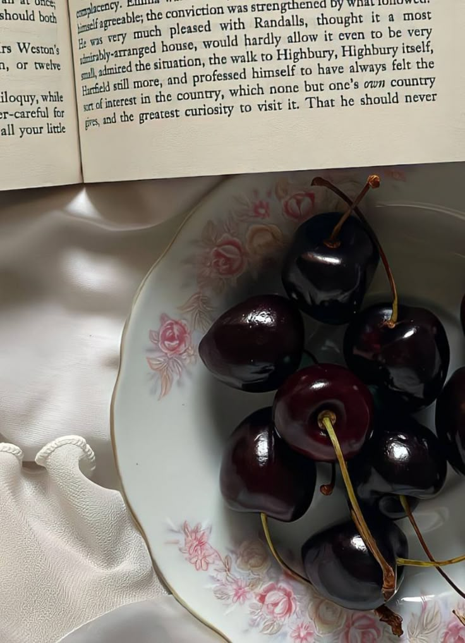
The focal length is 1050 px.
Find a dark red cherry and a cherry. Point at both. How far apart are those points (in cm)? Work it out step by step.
Dark red cherry: pixel (266, 471), depth ≈ 27.9 cm
Cherry: pixel (330, 265), depth ≈ 27.5 cm
Difference in the image plane ≈ 5.7 cm
Depth difference = 27.9 − 27.5 = 0.4 cm
Total distance = √(difference in the image plane² + depth difference²) = √(5.7² + 0.4²) = 5.7 cm
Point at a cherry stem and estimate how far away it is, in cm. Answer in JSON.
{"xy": [356, 508], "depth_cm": 26.9}
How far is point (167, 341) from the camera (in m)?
0.30
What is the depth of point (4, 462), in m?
0.31
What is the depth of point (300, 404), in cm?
26.8
